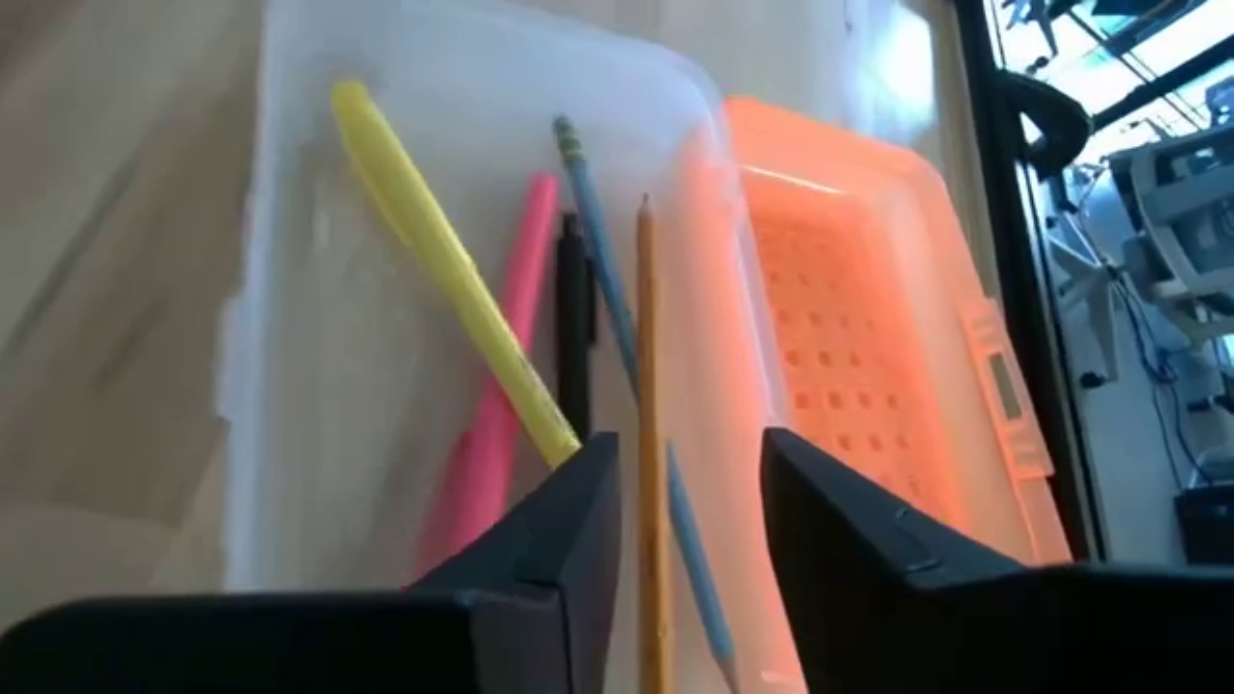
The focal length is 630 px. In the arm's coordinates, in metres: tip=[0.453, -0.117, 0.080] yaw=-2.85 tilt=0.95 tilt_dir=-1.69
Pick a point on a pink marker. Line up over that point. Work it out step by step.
Pink marker: at (469, 507)
Going straight down, the gripper lands at: (532, 530)
Gap right in the picture ≈ -0.019 m
Gap up in the picture ≈ 0.002 m
Picture right, in the arm's axes = (cos(yaw), sin(yaw)) = (cos(-2.85), sin(-2.85)) = (-0.958, -0.287)
Picture up, in the arm's axes = (-sin(yaw), cos(yaw)) = (0.287, -0.958)
Move = gap right × picture right + gap up × picture up = -0.019 × (-0.958, -0.287) + 0.002 × (0.287, -0.958) = (0.019, 0.004) m
Goal = tip + move = (0.453, -0.117) + (0.019, 0.004) = (0.472, -0.113) m
Distance to move = √(0.019² + 0.004²) = 0.019 m
Already lined up (within 0.02 m)? 0.019 < 0.02, so yes
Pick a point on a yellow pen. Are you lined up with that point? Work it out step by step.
Yellow pen: at (378, 157)
Going straight down, the gripper lands at: (532, 530)
Gap right in the picture ≈ -0.059 m
Gap up in the picture ≈ 0.086 m
Picture right, in the arm's axes = (cos(yaw), sin(yaw)) = (cos(-2.85), sin(-2.85)) = (-0.958, -0.287)
Picture up, in the arm's axes = (-sin(yaw), cos(yaw)) = (0.287, -0.958)
Move = gap right × picture right + gap up × picture up = -0.059 × (-0.958, -0.287) + 0.086 × (0.287, -0.958) = (0.081, -0.065) m
Goal = tip + move = (0.453, -0.117) + (0.081, -0.065) = (0.534, -0.182) m
Distance to move = √(0.081² + (-0.065)²) = 0.104 m
Lined up (within 0.02 m)? 0.104 ≥ 0.02, so no
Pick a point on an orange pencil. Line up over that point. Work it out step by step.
Orange pencil: at (652, 471)
Going straight down, the gripper lands at: (532, 530)
Gap right in the picture ≈ 0.033 m
Gap up in the picture ≈ 0.018 m
Picture right, in the arm's axes = (cos(yaw), sin(yaw)) = (cos(-2.85), sin(-2.85)) = (-0.958, -0.287)
Picture up, in the arm's axes = (-sin(yaw), cos(yaw)) = (0.287, -0.958)
Move = gap right × picture right + gap up × picture up = 0.033 × (-0.958, -0.287) + 0.018 × (0.287, -0.958) = (-0.026, -0.027) m
Goal = tip + move = (0.453, -0.117) + (-0.026, -0.027) = (0.427, -0.144) m
Distance to move = √((-0.026)² + (-0.027)²) = 0.037 m
Already lined up (within 0.02 m)? 0.037 ≥ 0.02, so no
